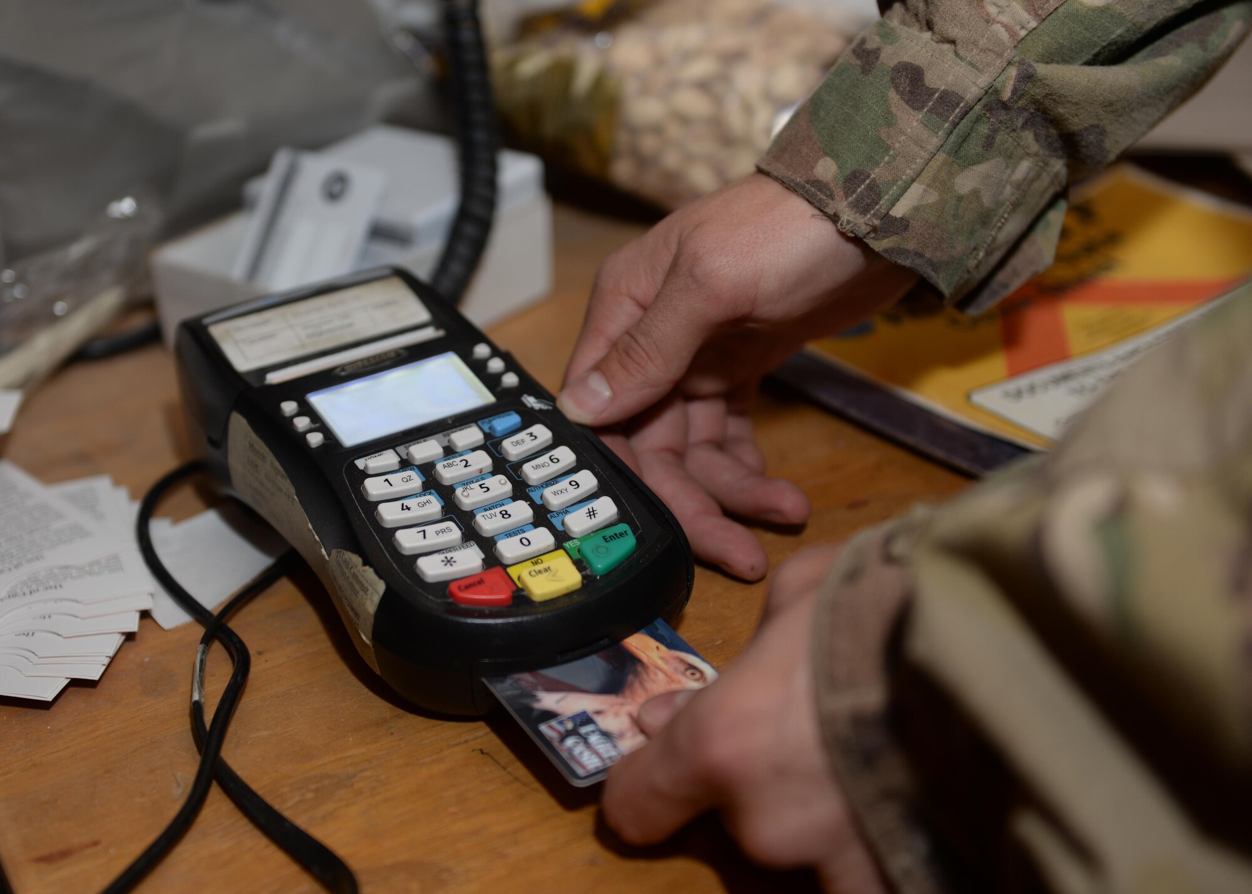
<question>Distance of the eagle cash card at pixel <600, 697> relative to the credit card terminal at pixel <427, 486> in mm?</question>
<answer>Looks like 85 mm.</answer>
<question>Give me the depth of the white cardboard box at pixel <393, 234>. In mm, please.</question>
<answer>It's 636 mm away.</answer>
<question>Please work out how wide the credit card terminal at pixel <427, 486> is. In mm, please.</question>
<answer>Best guess: 90 mm.</answer>
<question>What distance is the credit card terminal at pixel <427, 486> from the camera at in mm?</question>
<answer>475 mm from the camera.</answer>
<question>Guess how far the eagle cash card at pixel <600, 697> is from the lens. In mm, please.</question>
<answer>Depth: 439 mm.</answer>
